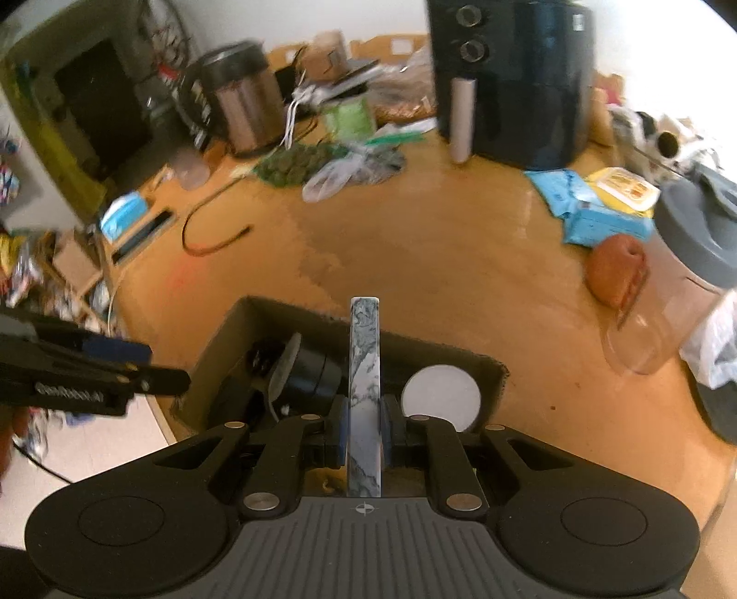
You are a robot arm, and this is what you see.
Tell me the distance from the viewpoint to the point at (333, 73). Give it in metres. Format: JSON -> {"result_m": 0.445}
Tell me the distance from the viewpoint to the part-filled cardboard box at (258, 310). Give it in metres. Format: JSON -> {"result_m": 0.310}
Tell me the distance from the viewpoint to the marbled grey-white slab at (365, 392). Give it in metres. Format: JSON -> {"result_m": 0.130}
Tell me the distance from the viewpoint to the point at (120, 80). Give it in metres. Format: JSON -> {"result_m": 2.215}
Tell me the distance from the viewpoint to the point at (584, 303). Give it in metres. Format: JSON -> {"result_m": 0.310}
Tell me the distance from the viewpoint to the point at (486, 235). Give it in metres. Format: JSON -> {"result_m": 0.392}
